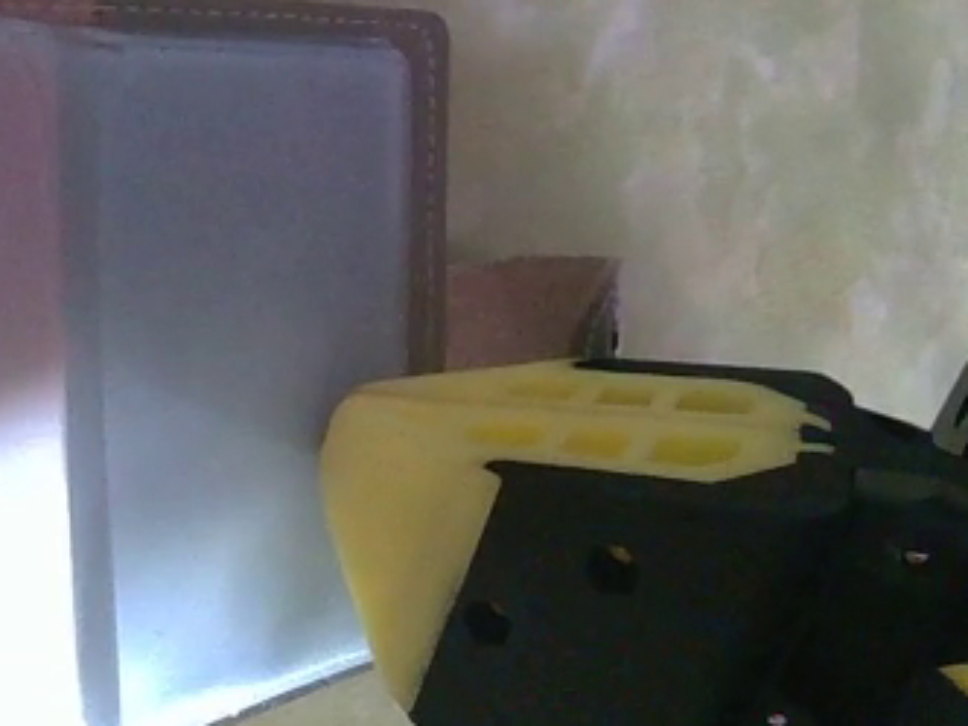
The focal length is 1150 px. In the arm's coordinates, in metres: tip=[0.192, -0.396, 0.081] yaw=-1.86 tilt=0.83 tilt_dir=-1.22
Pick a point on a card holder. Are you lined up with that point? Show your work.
Card holder: at (243, 263)
Where the gripper would land if lowered vertically: (56, 523)
Error right in the image ≈ 0.030 m
Error up in the image ≈ 0.030 m
Image right, in the arm's axes = (cos(yaw), sin(yaw)) = (cos(-1.86), sin(-1.86)) = (-0.285, -0.958)
Image up, in the arm's axes = (-sin(yaw), cos(yaw)) = (0.958, -0.285)
Move = error right * image right + error up * image up = 0.030 * (-0.285, -0.958) + 0.030 * (0.958, -0.285) = (0.020, -0.037) m
Target = tip + move = (0.192, -0.396) + (0.020, -0.037) = (0.212, -0.433) m
Length of the move = sqrt(0.020^2 + (-0.037)^2) = 0.042 m
Lined up (within 0.02 m)? 0.042 >= 0.02, so no
